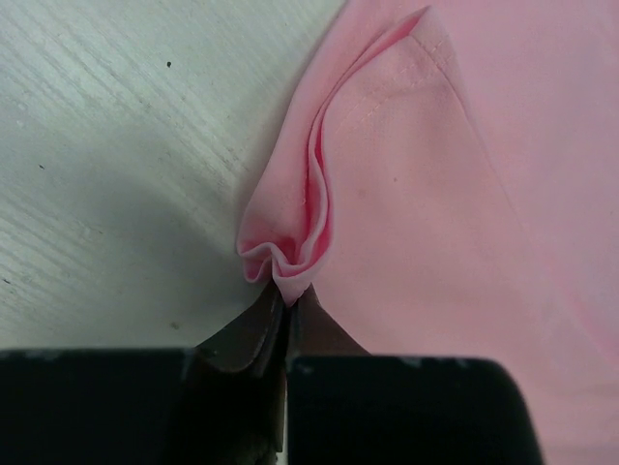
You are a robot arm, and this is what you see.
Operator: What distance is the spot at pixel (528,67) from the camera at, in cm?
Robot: ~18.7 cm
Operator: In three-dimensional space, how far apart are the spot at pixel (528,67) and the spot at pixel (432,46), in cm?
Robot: ~6.5 cm
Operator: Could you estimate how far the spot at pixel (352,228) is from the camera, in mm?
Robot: ~160 mm
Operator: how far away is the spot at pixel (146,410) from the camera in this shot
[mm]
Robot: ~30 mm
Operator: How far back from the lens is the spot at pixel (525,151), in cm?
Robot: ~19.7 cm
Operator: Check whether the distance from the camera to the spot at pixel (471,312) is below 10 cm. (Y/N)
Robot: N
